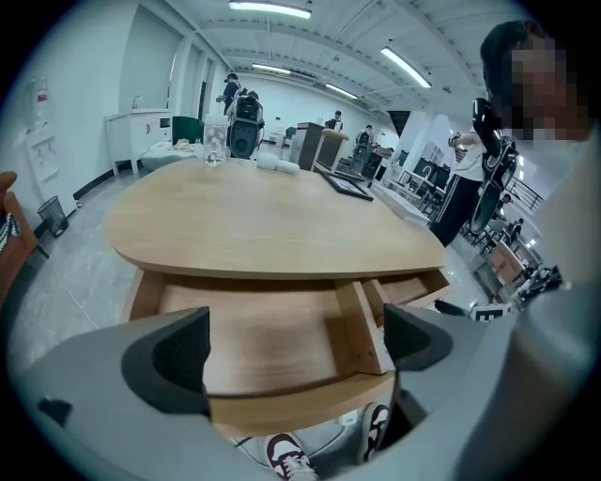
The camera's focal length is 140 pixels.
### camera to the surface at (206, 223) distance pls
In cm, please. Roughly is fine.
The camera is 18 centimetres from the surface at (206, 223).

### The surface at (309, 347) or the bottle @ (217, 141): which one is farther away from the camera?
The bottle @ (217, 141) is the farther one.

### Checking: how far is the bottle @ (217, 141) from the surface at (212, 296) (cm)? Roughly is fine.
Close to 39 centimetres.

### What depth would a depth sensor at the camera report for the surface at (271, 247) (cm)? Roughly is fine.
Maybe 18 centimetres.

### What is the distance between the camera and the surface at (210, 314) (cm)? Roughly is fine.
Estimated at 18 centimetres.

